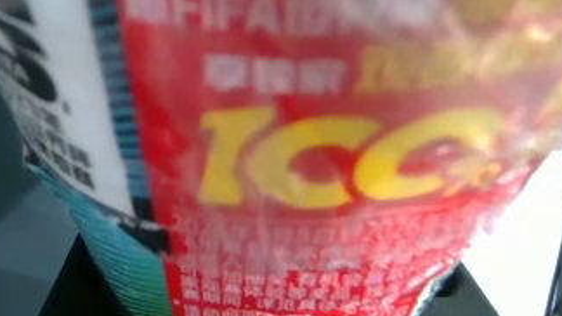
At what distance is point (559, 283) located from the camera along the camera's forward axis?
527 mm

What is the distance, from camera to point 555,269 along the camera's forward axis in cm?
55.5

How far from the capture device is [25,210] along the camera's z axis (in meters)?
0.275

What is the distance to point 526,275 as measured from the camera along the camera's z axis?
0.566 m
